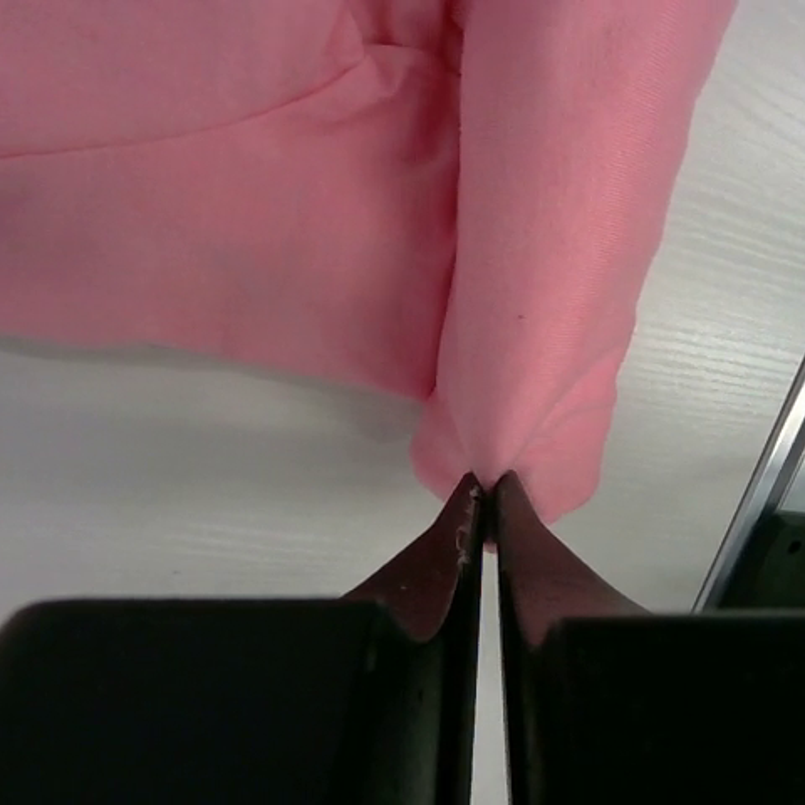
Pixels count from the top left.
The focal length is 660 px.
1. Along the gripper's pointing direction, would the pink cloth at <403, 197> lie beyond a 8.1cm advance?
Nope
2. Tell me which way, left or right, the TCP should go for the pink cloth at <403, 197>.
Left
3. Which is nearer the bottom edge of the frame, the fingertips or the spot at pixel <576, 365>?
The fingertips
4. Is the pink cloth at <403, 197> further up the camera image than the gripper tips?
Yep
